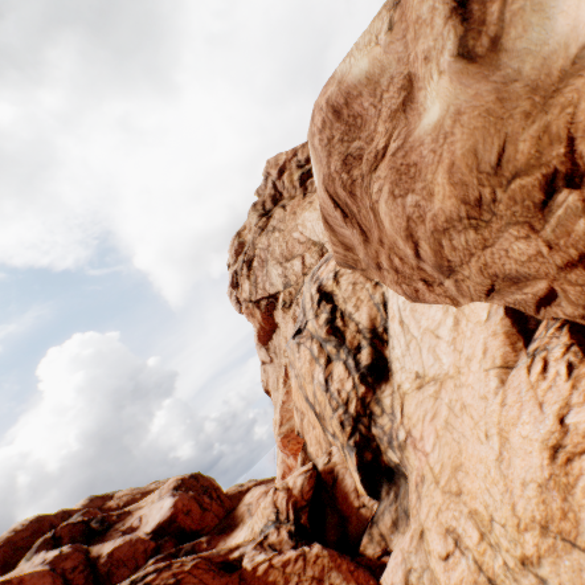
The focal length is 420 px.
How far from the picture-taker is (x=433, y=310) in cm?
1167

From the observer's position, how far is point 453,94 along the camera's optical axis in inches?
327

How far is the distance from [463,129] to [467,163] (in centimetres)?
74

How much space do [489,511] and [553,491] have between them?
1735 mm

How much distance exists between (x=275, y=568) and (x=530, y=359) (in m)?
8.47

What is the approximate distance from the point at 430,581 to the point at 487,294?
6459 millimetres

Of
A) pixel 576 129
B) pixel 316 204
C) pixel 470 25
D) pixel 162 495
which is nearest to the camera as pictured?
pixel 576 129

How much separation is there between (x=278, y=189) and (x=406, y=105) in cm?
3069

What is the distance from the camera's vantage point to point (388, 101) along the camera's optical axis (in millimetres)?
10936

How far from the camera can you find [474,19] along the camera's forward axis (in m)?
7.74

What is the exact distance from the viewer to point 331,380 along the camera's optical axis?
1475 centimetres

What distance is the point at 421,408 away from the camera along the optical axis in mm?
11245

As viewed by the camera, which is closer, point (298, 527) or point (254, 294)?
point (298, 527)

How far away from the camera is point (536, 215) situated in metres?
7.16

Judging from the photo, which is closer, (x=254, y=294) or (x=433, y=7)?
(x=433, y=7)

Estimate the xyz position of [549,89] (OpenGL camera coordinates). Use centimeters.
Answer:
(443, 349, -680)

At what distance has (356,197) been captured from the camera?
12.5m

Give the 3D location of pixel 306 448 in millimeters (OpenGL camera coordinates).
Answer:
(715, -6836, -18672)

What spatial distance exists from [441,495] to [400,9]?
11249mm

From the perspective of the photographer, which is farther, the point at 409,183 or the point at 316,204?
the point at 316,204

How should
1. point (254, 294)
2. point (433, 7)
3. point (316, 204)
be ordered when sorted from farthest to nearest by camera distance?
point (254, 294), point (316, 204), point (433, 7)

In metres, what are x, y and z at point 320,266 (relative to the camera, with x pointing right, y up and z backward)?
(1.28, 1.08, -17.58)

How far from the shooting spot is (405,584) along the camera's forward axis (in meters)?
9.40
